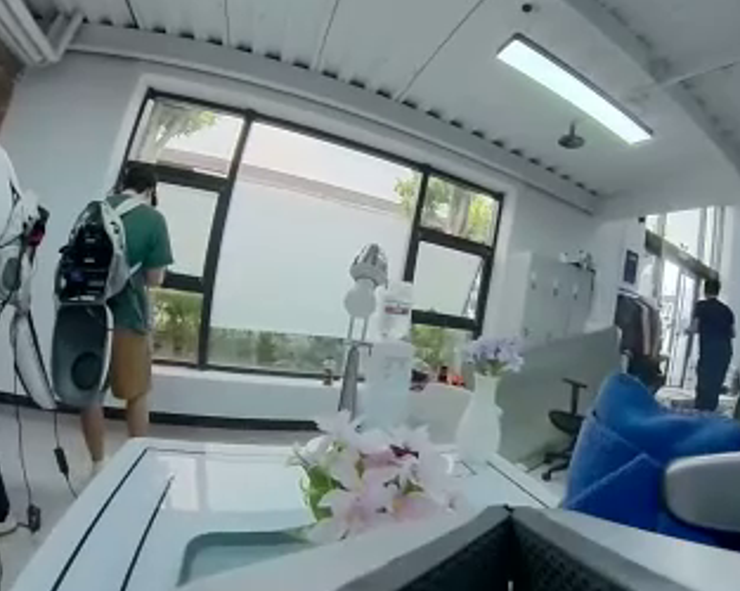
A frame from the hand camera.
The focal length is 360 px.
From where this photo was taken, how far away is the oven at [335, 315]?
I don't see any oven in this image.

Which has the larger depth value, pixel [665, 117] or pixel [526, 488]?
It would be pixel [665, 117].

